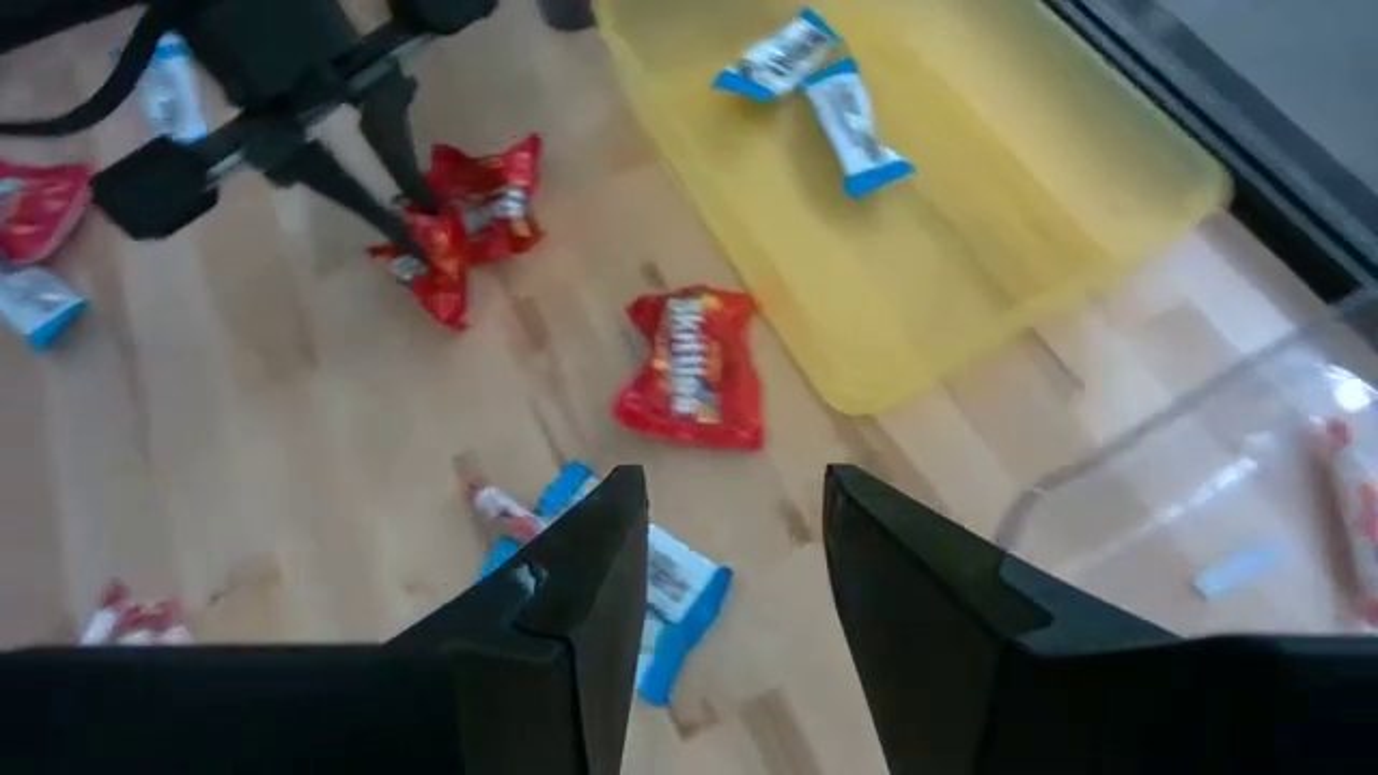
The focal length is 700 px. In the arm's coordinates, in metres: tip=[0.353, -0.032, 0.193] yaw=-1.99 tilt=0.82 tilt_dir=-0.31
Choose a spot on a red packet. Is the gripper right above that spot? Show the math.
Red packet: pixel (692, 397)
Spot straight below the gripper: (765, 640)
Offset right in the picture: about -0.028 m
Offset up in the picture: about 0.102 m
Picture right, in the arm's axes = (cos(yaw), sin(yaw)) = (cos(-1.99), sin(-1.99)) = (-0.407, -0.913)
Picture up, in the arm's axes = (-sin(yaw), cos(yaw)) = (0.913, -0.407)
Move = offset right * picture right + offset up * picture up = -0.028 * (-0.407, -0.913) + 0.102 * (0.913, -0.407) = (0.105, -0.016) m
Goal = tip + move = (0.353, -0.032) + (0.105, -0.016) = (0.458, -0.048) m
Distance to move = sqrt(0.105^2 + (-0.016)^2) = 0.106 m
Lined up (within 0.02 m)? 0.106 >= 0.02, so no
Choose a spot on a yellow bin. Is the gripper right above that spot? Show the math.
Yellow bin: pixel (901, 278)
Spot straight below the gripper: (765, 640)
Offset right in the picture: about 0.075 m
Offset up in the picture: about 0.170 m
Picture right, in the arm's axes = (cos(yaw), sin(yaw)) = (cos(-1.99), sin(-1.99)) = (-0.407, -0.913)
Picture up, in the arm's axes = (-sin(yaw), cos(yaw)) = (0.913, -0.407)
Move = offset right * picture right + offset up * picture up = 0.075 * (-0.407, -0.913) + 0.170 * (0.913, -0.407) = (0.125, -0.138) m
Goal = tip + move = (0.353, -0.032) + (0.125, -0.138) = (0.478, -0.170) m
Distance to move = sqrt(0.125^2 + (-0.138)^2) = 0.186 m
Lined up (within 0.02 m)? 0.186 >= 0.02, so no
